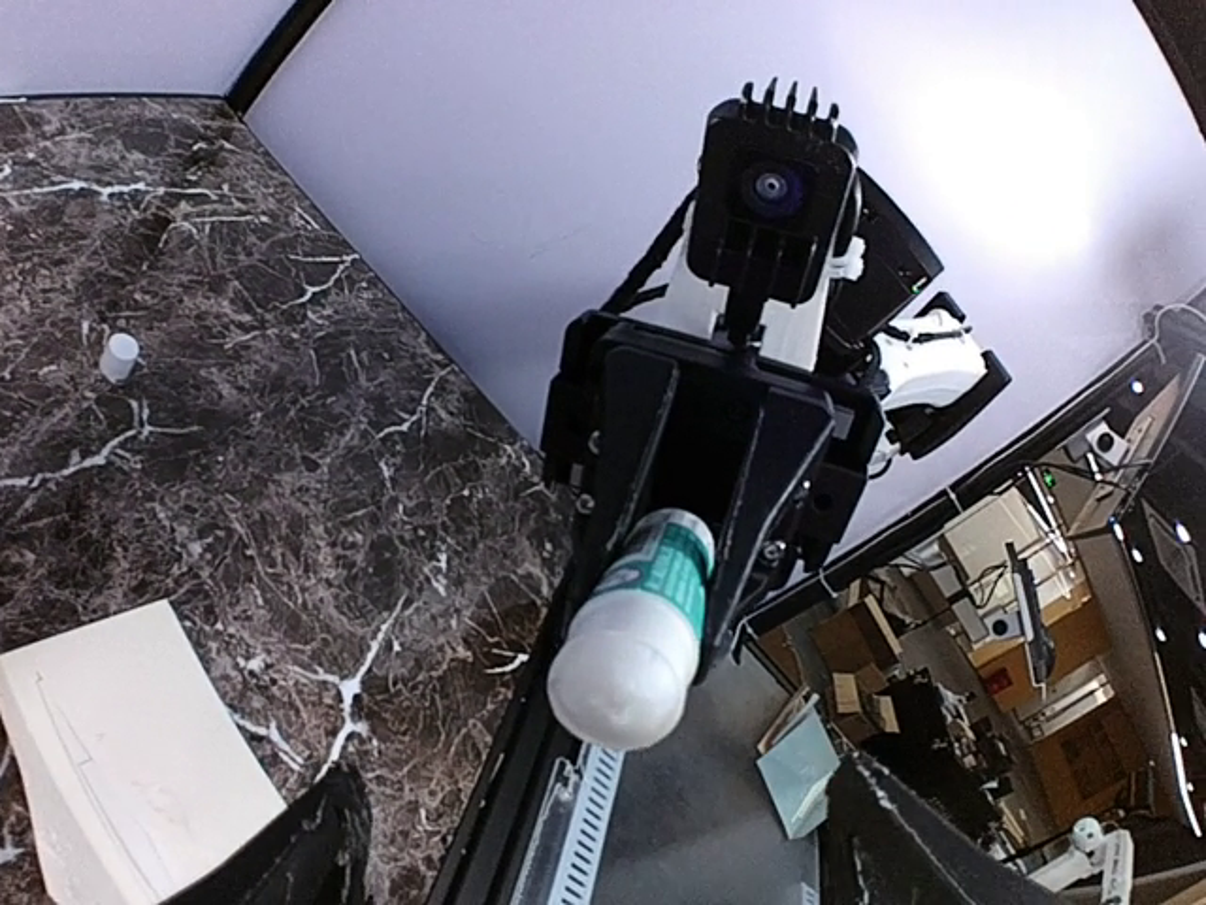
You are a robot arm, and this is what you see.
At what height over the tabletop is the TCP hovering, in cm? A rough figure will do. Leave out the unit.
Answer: 28
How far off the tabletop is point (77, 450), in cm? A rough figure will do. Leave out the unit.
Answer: 0
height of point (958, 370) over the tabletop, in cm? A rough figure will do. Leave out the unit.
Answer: 41
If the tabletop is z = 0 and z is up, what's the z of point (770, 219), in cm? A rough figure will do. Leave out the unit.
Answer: 35
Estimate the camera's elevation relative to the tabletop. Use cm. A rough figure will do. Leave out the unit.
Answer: 35
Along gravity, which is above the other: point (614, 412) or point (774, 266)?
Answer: point (774, 266)
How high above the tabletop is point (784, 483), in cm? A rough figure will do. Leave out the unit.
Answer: 32
